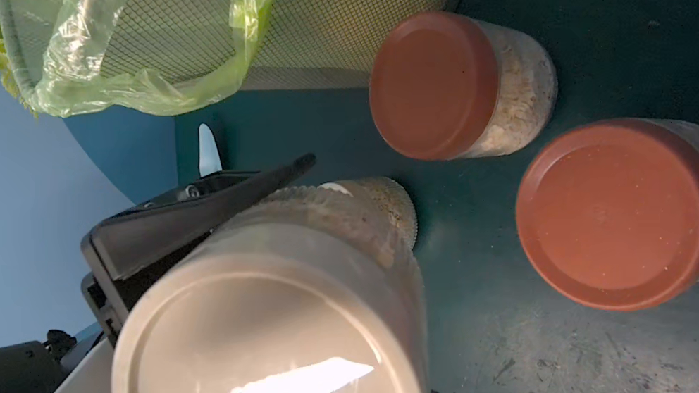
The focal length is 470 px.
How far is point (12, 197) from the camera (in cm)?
70.9
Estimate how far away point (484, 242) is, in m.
0.383
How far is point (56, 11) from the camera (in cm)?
36.1
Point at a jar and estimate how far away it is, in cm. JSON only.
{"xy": [461, 76], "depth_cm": 26.4}
